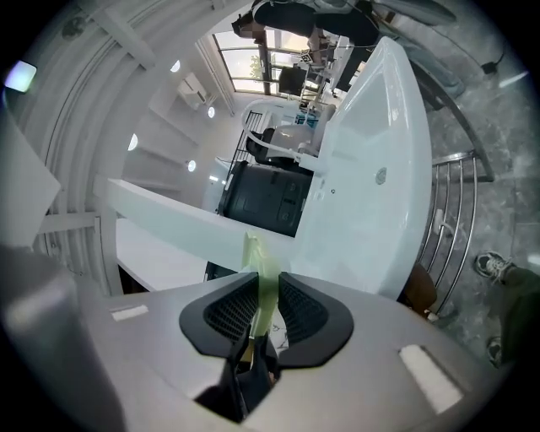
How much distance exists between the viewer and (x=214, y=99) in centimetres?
413.2

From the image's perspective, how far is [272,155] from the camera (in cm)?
124.1

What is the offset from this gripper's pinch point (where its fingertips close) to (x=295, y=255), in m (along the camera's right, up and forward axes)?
(0.116, -0.133, 0.438)

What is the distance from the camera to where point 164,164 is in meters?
4.023

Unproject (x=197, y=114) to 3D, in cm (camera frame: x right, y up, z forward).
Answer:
(-313.9, 420.1, 418.9)

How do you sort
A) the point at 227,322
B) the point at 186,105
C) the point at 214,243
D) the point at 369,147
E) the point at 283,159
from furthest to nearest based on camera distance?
1. the point at 186,105
2. the point at 283,159
3. the point at 214,243
4. the point at 369,147
5. the point at 227,322

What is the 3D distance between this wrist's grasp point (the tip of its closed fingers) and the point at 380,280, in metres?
0.132

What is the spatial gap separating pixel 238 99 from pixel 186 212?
264.51 inches

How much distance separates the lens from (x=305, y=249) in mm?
477

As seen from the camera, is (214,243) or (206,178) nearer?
(214,243)

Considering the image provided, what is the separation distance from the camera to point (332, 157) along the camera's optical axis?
1.424 feet

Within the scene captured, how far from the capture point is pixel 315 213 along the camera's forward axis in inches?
18.30

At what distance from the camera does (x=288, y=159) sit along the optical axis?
1212mm

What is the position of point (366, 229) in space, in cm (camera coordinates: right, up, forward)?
(29.0, -4.9, 33.4)

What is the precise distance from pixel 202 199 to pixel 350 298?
6.270 meters

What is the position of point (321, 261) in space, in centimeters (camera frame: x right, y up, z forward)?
(17.9, -16.9, 41.7)

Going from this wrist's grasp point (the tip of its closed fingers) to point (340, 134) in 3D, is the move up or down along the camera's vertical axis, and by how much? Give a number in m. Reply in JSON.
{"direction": "up", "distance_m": 0.356}

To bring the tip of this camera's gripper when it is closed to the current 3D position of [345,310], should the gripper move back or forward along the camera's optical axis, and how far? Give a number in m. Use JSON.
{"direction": "back", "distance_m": 0.055}

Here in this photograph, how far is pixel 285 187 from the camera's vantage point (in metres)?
0.912

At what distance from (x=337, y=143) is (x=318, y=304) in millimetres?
530

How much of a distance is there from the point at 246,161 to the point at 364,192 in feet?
2.841

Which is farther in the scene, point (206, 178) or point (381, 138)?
point (206, 178)

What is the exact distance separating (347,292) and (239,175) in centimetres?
96.8

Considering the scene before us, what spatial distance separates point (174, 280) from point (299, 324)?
1.726 meters

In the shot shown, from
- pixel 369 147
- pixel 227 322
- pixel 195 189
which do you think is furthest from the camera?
pixel 195 189

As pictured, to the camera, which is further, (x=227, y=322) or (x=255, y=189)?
(x=255, y=189)

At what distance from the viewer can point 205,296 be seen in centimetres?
6.1
